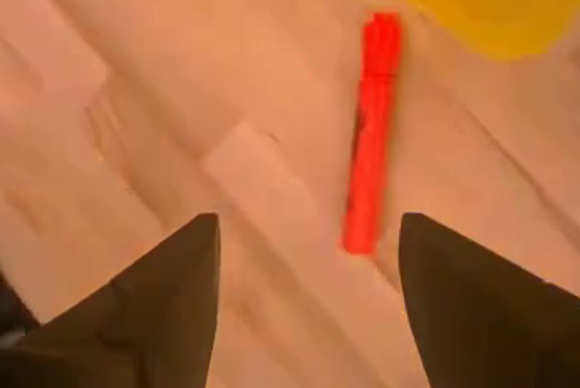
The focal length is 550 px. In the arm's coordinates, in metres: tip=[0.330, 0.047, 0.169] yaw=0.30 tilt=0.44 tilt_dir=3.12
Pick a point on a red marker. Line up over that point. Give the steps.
Red marker: at (367, 133)
Going straight down, the gripper lands at: (432, 109)
Error right in the picture ≈ -0.028 m
Error up in the picture ≈ -0.012 m
Picture right, in the arm's axes = (cos(yaw), sin(yaw)) = (cos(0.30), sin(0.30)) = (0.955, 0.296)
Picture up, in the arm's axes = (-sin(yaw), cos(yaw)) = (-0.296, 0.955)
Move = error right × picture right + error up × picture up = -0.028 × (0.955, 0.296) + (-0.012) × (-0.296, 0.955) = (-0.023, -0.020) m
New position = tip + move = (0.330, 0.047) + (-0.023, -0.020) = (0.307, 0.027) m
Length of the move = √((-0.023)² + (-0.020)²) = 0.030 m
Lined up to begin with (within 0.02 m)? 0.030 ≥ 0.02, so no
